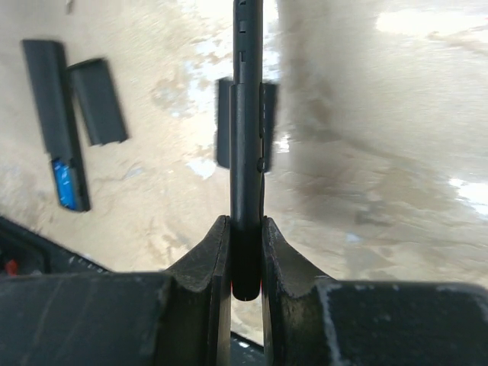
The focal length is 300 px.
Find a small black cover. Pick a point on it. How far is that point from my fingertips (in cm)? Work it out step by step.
Where the fingertips would meet: pixel (247, 223), depth: about 14.9 cm
Small black cover: pixel (90, 74), depth: about 22.4 cm
Forward = object depth - fingertip depth = 22.4 - 14.9 = 7.5 cm
Right of the fingertips: about -11.9 cm
Down from the fingertips: about -10.3 cm
Distance = sqrt(forward^2 + right^2 + down^2) = sqrt(7.5^2 + (-11.9)^2 + (-10.3)^2) = 17.4 cm
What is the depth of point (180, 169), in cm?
22.5
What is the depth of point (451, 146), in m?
0.15
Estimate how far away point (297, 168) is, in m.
0.18
